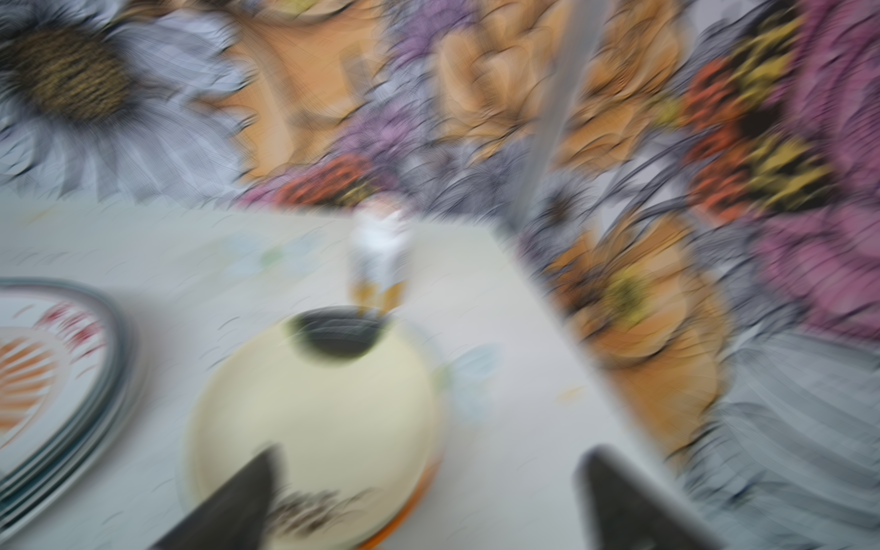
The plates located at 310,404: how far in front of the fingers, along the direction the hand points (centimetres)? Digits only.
9.6
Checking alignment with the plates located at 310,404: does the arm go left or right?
left
